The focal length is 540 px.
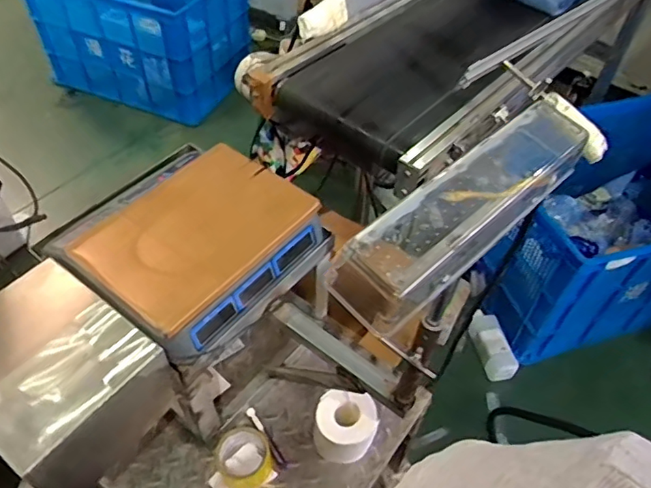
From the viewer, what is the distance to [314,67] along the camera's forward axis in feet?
3.37

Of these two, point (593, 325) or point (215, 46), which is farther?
point (215, 46)

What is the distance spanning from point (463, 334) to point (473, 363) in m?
0.10

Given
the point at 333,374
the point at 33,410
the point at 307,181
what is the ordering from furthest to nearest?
the point at 307,181, the point at 333,374, the point at 33,410

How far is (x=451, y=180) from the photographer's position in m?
0.46

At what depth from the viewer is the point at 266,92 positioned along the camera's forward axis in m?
1.01

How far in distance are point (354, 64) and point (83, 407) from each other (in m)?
0.73

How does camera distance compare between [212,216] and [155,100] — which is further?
[155,100]

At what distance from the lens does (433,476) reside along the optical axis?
276mm

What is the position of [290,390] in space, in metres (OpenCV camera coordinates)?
(-0.069, 0.283, 1.044)

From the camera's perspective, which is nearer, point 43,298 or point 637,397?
point 43,298

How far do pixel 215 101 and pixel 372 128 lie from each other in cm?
158.3

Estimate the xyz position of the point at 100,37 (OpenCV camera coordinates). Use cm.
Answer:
(-93.9, -86.0, 225.4)

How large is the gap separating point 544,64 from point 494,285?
2.439ft

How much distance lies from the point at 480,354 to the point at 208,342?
1.18 metres

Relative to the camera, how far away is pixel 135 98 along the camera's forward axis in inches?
94.82

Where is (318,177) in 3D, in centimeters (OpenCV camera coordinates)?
(-2.8, -27.1, 220.3)

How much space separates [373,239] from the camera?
0.41 m

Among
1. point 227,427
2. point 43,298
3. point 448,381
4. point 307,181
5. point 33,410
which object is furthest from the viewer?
point 307,181

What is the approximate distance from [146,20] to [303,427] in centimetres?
180.0

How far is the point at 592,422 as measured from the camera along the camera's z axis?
1.80 m

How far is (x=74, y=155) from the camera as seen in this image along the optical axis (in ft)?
7.72

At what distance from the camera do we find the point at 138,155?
7.207ft
